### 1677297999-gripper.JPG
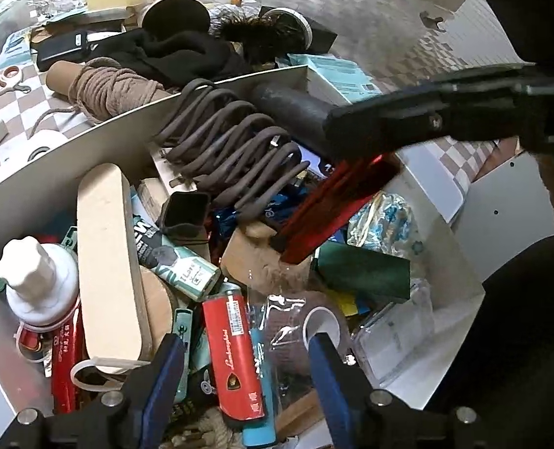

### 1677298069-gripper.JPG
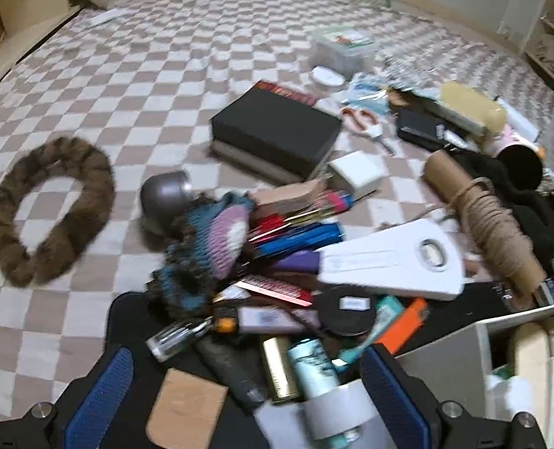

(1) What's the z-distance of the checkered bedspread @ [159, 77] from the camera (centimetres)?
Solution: 37.8
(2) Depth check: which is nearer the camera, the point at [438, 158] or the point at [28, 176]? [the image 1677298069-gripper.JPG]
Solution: point at [28, 176]
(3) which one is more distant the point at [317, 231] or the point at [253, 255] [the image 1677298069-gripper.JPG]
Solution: point at [317, 231]
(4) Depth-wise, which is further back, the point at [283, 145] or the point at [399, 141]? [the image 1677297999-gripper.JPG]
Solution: point at [283, 145]
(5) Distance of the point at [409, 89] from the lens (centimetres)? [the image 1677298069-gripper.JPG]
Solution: 38.6
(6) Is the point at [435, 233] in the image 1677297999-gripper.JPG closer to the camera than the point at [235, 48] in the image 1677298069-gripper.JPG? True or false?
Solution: True.
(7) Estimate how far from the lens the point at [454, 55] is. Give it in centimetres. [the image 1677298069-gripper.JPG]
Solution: 65.5
